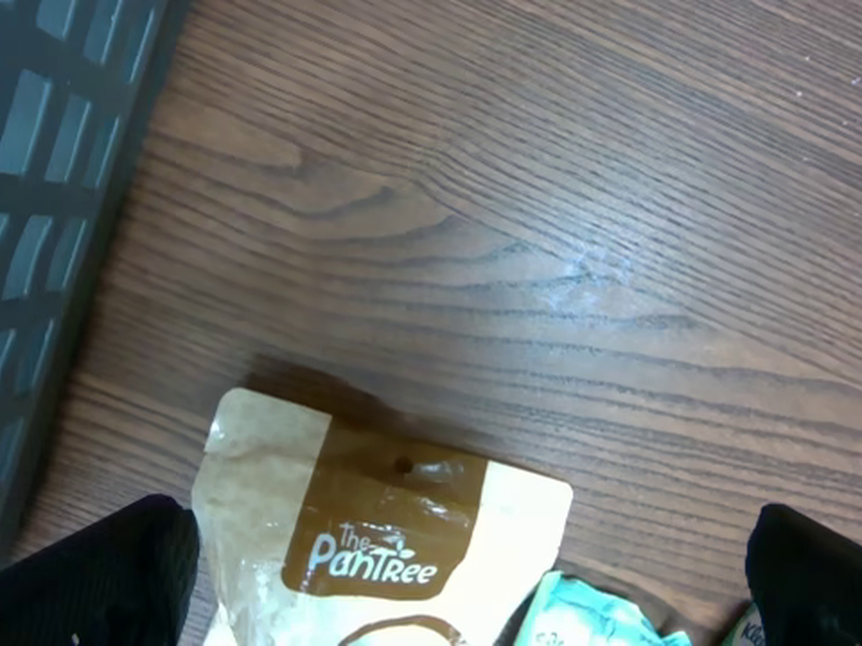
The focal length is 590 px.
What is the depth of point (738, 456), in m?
0.268
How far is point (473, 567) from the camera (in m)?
0.243
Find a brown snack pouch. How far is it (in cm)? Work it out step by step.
Position in the image: (381, 535)
Edge pixels: (192, 503), (523, 598)
Apparent size = √((523 - 192)² + (598 - 503)²) = 344 px
True size ≈ 14.3 cm
Distance from the camera = focal length × true size / apparent size = 590 × 14.3 / 344 = 24.5 cm
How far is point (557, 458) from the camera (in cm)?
26.3
